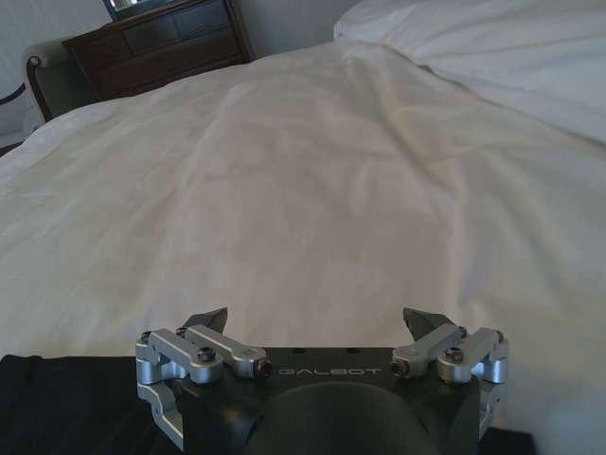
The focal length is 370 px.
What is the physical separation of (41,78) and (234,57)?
1.228 metres

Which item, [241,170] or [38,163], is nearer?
[241,170]

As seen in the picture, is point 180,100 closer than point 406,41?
No

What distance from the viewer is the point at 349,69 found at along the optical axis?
706 millimetres

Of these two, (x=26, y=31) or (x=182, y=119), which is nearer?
(x=182, y=119)

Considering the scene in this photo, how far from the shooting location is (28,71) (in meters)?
2.265

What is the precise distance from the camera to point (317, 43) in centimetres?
290.4

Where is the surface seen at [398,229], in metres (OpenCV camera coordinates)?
(0.079, 0.000, 0.293)

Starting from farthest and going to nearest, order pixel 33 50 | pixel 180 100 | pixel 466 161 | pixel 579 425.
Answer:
pixel 33 50
pixel 180 100
pixel 466 161
pixel 579 425

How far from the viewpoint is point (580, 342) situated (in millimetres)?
180

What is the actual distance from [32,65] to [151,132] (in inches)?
86.84

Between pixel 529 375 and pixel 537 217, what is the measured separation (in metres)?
0.126

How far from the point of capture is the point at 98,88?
2.599 metres

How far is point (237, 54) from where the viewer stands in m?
2.533

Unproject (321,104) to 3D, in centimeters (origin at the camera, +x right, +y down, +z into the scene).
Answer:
(3.4, -18.5, 54.6)

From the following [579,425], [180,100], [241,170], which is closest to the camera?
[579,425]

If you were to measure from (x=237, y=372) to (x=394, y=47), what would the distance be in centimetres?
72.4

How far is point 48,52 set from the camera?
230.7 cm

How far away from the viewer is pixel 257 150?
1.553 feet

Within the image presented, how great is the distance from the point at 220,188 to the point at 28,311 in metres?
0.214

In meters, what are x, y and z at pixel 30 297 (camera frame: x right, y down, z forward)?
(-0.251, 0.063, 0.345)

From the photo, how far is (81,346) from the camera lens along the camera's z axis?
28.0 cm

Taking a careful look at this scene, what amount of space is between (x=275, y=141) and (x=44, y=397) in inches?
13.99
